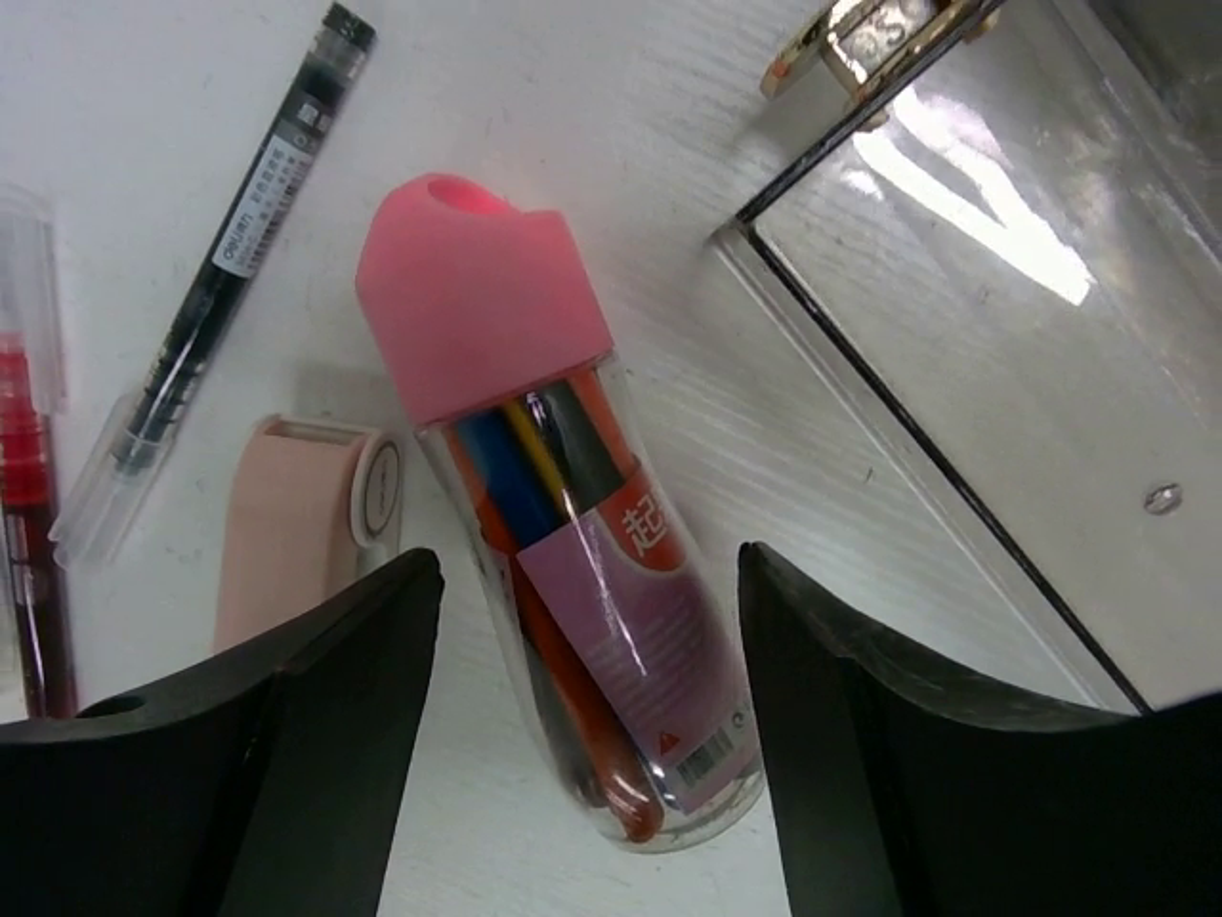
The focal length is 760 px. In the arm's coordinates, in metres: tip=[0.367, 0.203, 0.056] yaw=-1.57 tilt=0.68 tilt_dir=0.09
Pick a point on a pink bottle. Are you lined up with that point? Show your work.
Pink bottle: at (472, 285)
Where the gripper would land if lowered vertically: (588, 561)
Offset right in the image: about -0.017 m
Offset up in the image: about 0.053 m
Image right, in the arm's axes = (cos(yaw), sin(yaw)) = (cos(-1.57), sin(-1.57)) = (0.001, -1.000)
Image up, in the arm's axes = (-sin(yaw), cos(yaw)) = (1.000, 0.001)
Move = offset right * image right + offset up * image up = -0.017 * (0.001, -1.000) + 0.053 * (1.000, 0.001) = (0.053, 0.017) m
Target = tip + move = (0.367, 0.203) + (0.053, 0.017) = (0.420, 0.220) m
Length of the move = sqrt(0.053^2 + 0.017^2) = 0.056 m
Lined up (within 0.02 m)? 0.056 >= 0.02, so no
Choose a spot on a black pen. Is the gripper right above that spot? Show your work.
Black pen: at (104, 501)
Where the gripper would land if lowered vertically: (588, 561)
Offset right in the image: about -0.119 m
Offset up in the image: about 0.005 m
Image right, in the arm's axes = (cos(yaw), sin(yaw)) = (cos(-1.57), sin(-1.57)) = (0.001, -1.000)
Image up, in the arm's axes = (-sin(yaw), cos(yaw)) = (1.000, 0.001)
Move = offset right * image right + offset up * image up = -0.119 * (0.001, -1.000) + 0.005 * (1.000, 0.001) = (0.005, 0.119) m
Target = tip + move = (0.367, 0.203) + (0.005, 0.119) = (0.372, 0.322) m
Length of the move = sqrt(0.005^2 + 0.119^2) = 0.119 m
Lined up (within 0.02 m)? 0.119 >= 0.02, so no
